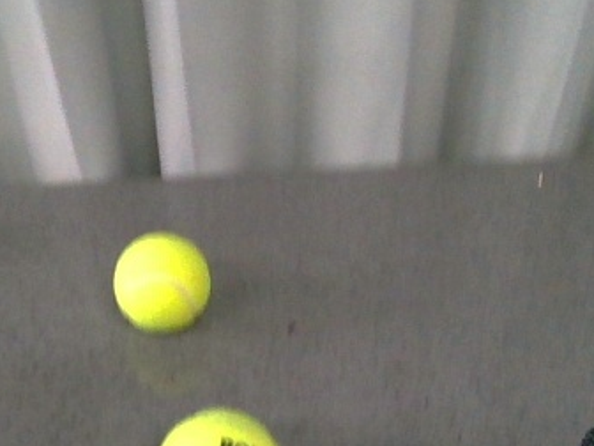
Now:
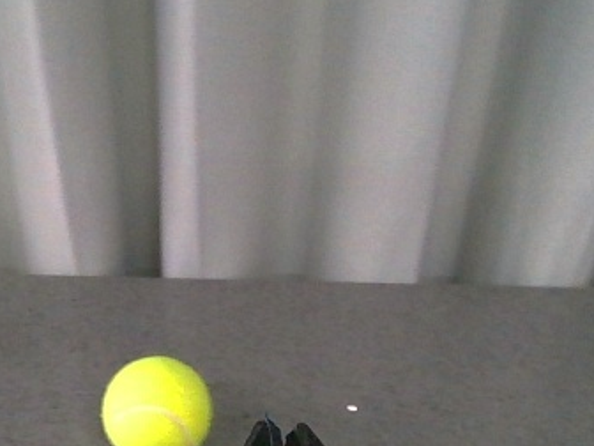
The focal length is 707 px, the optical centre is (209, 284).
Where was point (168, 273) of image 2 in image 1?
[167, 172]
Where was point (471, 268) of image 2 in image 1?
[452, 147]
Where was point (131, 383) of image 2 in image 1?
[138, 256]
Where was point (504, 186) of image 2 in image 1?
[478, 64]
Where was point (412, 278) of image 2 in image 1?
[394, 157]
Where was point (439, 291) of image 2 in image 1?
[421, 169]
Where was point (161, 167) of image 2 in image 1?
[151, 70]
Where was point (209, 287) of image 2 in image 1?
[206, 182]
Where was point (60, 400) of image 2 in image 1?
[77, 287]
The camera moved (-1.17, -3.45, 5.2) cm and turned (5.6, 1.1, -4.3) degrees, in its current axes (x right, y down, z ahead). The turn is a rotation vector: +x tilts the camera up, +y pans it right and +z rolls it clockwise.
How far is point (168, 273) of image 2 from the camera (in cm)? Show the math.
Match in image 1: (167, 172)
Lens distortion: small
With the camera's turn undone = (167, 172) rotated by (-5.6, -1.1, 4.3) degrees = (160, 239)
Disparity in y = 239 − 273 = -34 px
Pixels from centre = 239 − 284 = -45 px
Depth = (focal length × move down − pixels from centre × move ahead) ÷ disparity = (707 × (-3.45) − (-45) × 5.2) ÷ (-34) = (-2439.15 − (-234)) ÷ (-34) = -2205.15 ÷ (-34) = 64.9 cm
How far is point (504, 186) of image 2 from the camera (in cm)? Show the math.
Match in image 1: (478, 64)
Lens distortion: small
With the camera's turn undone = (478, 64) rotated by (-5.6, -1.1, 4.3) degrees = (469, 158)
Disparity in x = 469 − 504 = -35 px
Pixels from centre = 469 − 209 = 260 px
Depth = (focal length × move right − pixels from centre × move ahead) ÷ disparity = (707 × (-1.17) − 260 × 5.2) ÷ (-35) = (-827.19 − 1352) ÷ (-35) = -2179.19 ÷ (-35) = 62.3 cm
